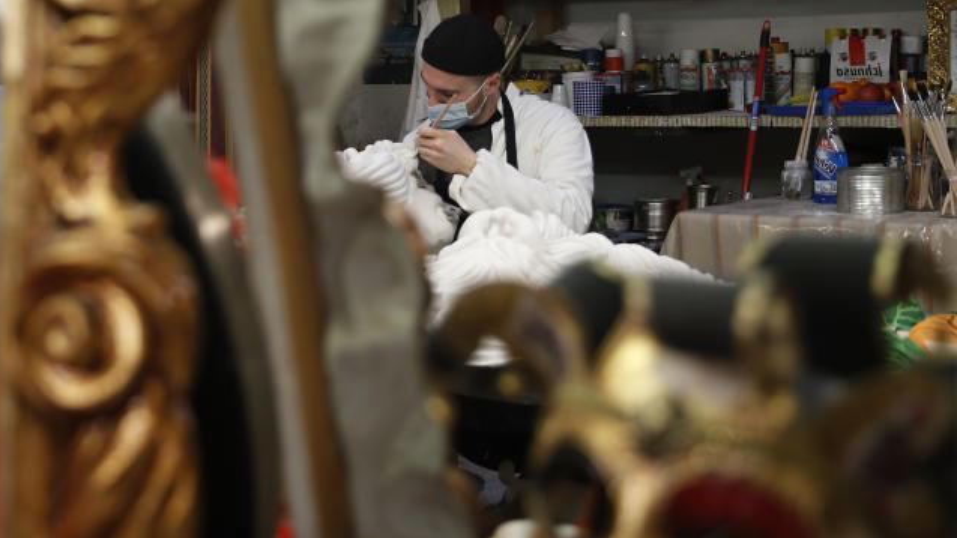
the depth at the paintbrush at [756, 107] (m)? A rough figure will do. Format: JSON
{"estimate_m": 4.7}
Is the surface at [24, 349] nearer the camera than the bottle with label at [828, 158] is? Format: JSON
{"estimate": true}
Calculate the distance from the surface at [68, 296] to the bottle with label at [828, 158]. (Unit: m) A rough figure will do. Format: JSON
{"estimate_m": 2.8}
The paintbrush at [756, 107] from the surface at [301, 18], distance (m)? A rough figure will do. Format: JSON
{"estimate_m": 3.0}
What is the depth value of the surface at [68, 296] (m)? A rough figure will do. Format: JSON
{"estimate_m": 1.8}
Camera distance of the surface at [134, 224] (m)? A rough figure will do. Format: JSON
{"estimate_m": 1.8}
